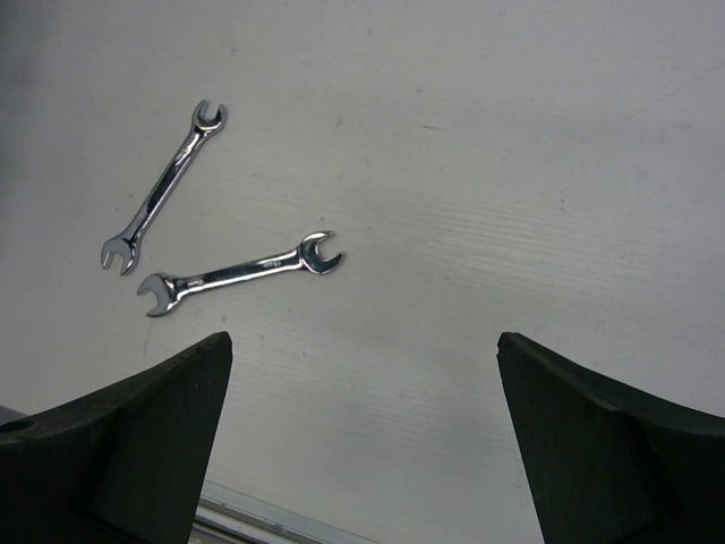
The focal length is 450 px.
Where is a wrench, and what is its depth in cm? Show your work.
Location: (125, 244)
Edges: (119, 255), (206, 117)
Size in the image = √((206 − 119)² + (255 − 117)²) = 163 px
True size ≈ 12.2 cm
Depth = focal length × true size ÷ size in the image = 450 × 12.2 ÷ 163 = 33.7 cm
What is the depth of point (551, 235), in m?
0.272
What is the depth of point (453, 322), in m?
0.281
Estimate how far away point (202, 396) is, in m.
0.123
